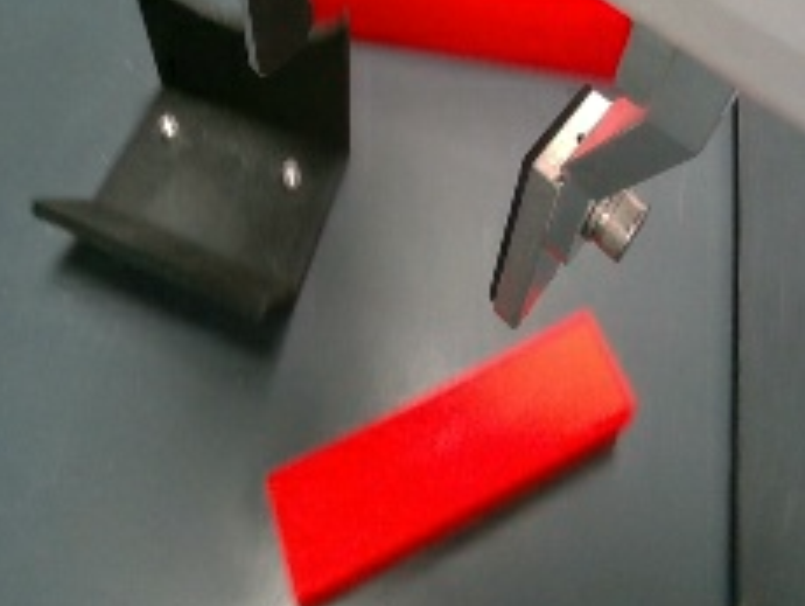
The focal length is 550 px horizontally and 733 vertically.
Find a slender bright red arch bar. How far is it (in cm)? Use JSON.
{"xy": [348, 509], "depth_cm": 20.8}
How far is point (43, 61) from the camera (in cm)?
34.4
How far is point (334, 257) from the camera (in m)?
0.284
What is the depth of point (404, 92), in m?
0.336
